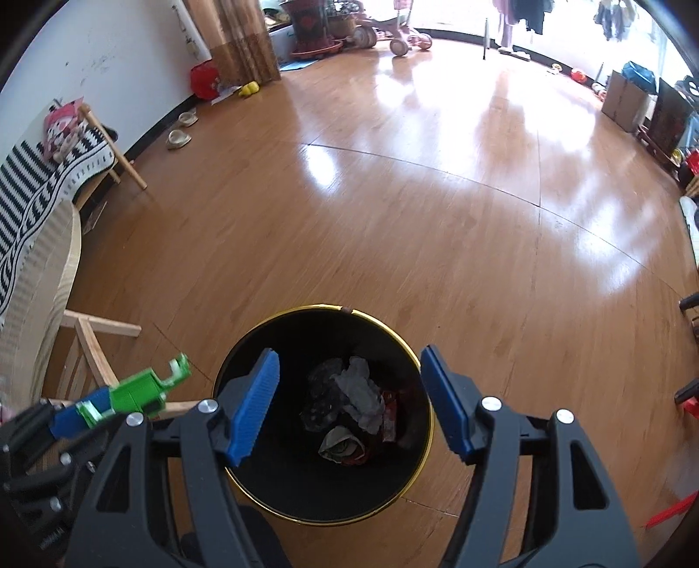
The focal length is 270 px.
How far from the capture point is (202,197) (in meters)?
0.84

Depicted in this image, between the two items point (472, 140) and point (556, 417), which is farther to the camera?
point (472, 140)

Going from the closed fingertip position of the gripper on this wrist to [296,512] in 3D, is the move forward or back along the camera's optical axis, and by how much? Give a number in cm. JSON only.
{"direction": "forward", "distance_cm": 7.0}

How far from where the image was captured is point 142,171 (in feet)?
3.79

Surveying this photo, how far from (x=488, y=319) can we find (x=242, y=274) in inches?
23.05

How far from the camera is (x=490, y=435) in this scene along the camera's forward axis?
0.202 ft

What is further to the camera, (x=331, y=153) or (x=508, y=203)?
(x=331, y=153)

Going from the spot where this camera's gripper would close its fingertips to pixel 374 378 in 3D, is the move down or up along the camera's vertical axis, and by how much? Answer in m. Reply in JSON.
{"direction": "down", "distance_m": 0.113}

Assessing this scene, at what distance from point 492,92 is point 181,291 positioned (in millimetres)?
1607

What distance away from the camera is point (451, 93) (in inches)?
38.18

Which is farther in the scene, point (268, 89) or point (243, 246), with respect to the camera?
point (268, 89)

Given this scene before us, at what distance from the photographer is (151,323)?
0.62 meters

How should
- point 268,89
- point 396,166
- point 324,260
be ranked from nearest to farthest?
point 324,260
point 396,166
point 268,89

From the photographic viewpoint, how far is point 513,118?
83.8 cm

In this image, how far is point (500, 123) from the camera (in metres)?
0.81

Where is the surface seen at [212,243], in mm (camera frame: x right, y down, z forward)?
(-413, -127, 712)

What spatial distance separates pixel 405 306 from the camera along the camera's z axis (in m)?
0.54

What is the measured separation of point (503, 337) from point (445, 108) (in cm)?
95.4

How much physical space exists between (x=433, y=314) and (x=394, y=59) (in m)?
1.79

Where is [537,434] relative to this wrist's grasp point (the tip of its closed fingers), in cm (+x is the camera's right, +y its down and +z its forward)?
(5.9, 1.2, -6.8)

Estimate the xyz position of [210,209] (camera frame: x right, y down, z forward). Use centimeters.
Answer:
(-47.6, -26.0, 79.2)

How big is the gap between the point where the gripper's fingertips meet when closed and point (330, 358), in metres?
0.32

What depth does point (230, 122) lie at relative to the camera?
1.13 meters

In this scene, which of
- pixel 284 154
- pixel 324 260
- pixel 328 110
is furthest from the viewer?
pixel 328 110

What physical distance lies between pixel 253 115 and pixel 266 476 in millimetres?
1465

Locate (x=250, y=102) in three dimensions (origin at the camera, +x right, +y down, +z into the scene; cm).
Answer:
(-59.6, -109.5, 123.4)

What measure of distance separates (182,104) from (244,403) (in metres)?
2.41
